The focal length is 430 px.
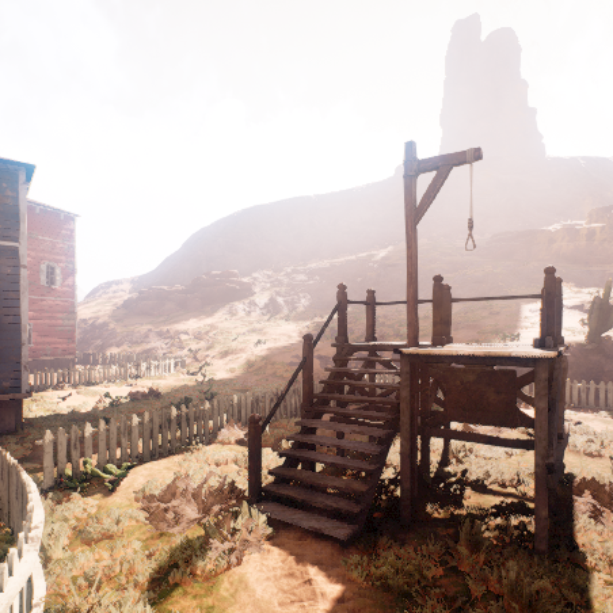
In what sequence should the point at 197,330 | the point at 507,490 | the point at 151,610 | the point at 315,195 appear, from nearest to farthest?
the point at 151,610 → the point at 507,490 → the point at 197,330 → the point at 315,195

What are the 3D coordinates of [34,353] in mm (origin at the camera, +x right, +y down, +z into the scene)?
(-17922, 3153, 28188)

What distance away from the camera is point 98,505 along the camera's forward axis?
6671 millimetres

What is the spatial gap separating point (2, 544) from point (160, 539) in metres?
1.97

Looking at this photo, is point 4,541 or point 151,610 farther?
point 4,541

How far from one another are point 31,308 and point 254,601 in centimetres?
2995

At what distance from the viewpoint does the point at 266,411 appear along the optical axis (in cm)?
1213

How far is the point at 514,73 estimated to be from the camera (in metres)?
79.3

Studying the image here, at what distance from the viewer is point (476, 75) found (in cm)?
8368

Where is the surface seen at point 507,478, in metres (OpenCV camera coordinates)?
(3.55, 3.05, 7.50)

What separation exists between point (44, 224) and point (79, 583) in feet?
99.9

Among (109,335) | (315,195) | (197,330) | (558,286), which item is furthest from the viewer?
(315,195)

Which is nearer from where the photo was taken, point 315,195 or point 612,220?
point 612,220

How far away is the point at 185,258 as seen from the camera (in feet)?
225

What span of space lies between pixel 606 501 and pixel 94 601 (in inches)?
252

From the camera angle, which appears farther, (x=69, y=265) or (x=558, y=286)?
(x=69, y=265)

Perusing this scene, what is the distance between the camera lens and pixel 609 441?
33.0 ft

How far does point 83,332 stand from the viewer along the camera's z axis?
45974 millimetres

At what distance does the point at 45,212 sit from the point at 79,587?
30828 millimetres

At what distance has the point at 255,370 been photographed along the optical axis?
2596cm

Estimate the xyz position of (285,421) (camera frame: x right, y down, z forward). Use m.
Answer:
(-0.61, 3.30, 12.18)

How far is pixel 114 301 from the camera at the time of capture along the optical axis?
188 feet

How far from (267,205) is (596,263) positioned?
5284cm
